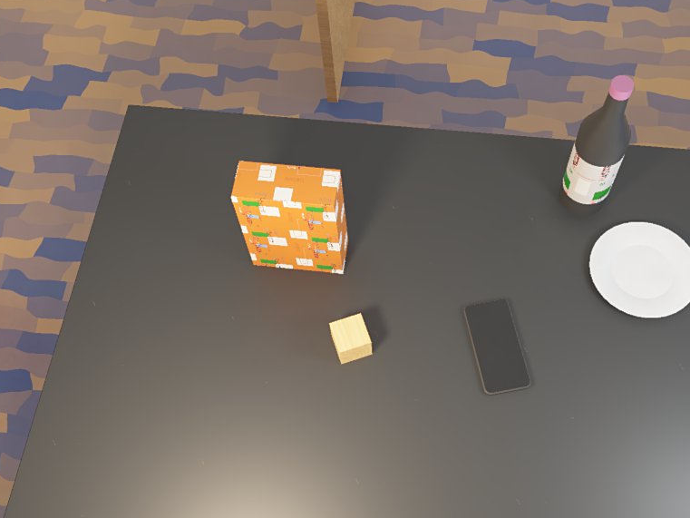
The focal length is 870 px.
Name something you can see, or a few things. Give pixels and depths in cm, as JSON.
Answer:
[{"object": "block", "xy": [351, 338], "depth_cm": 132.0}, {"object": "plate", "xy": [644, 269], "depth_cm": 139.5}, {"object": "phone", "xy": [497, 346], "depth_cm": 134.6}, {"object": "bottle", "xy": [597, 152], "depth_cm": 128.7}]

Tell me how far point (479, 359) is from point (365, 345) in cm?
17.7

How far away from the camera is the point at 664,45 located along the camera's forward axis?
2652mm

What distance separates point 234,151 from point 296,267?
263 mm

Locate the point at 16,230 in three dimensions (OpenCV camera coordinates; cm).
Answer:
(-93.9, -8.0, 248.5)

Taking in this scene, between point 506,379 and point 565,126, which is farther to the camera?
point 565,126

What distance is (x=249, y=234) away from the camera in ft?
4.414

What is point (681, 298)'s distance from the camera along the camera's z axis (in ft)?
4.465

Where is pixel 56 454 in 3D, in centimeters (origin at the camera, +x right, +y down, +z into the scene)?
(-43.7, 29.7, 131.6)

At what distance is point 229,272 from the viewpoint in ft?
4.721

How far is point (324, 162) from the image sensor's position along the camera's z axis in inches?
60.07

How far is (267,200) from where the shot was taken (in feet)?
4.074

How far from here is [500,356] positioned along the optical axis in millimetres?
1339

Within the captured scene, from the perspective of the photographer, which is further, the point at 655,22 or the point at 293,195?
the point at 655,22

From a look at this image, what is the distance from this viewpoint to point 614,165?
131.9 centimetres

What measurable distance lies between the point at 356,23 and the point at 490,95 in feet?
1.637

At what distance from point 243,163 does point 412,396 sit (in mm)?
433
